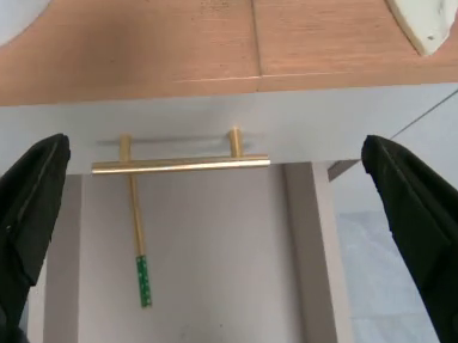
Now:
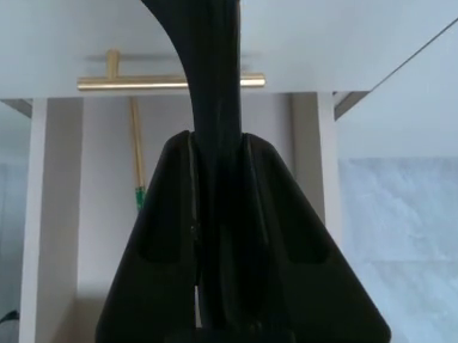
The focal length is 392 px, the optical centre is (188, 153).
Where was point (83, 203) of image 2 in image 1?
[84, 276]
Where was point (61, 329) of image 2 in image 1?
out of view
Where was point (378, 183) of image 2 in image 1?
[368, 236]
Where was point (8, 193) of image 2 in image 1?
out of view
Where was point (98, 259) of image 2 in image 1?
[100, 334]
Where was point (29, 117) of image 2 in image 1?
hidden
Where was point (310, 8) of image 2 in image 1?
[311, 101]
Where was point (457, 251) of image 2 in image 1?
hidden
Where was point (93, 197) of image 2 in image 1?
[94, 269]
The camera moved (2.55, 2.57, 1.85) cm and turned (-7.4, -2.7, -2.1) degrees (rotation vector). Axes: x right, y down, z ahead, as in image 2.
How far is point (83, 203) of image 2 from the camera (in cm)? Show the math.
Match in image 1: (84, 276)
Lens distortion: small
With the camera's turn undone = (84, 276) rotated by (7.4, 2.7, 2.1) degrees = (103, 218)
Disparity in x = 103 − 83 = 20 px
Pixels from centre = 103 − 188 = -85 px
Depth = (focal length × move right − pixels from centre × move ahead) ÷ disparity = (392 × 2.55 − (-85) × 1.85) ÷ 20 = (999.6 − (-157.25)) ÷ 20 = 1156.85 ÷ 20 = 57.8 cm
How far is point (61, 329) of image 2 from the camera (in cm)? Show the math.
Match in image 1: out of view, so can't triangulate
Estimated depth ≈ 50.2 cm
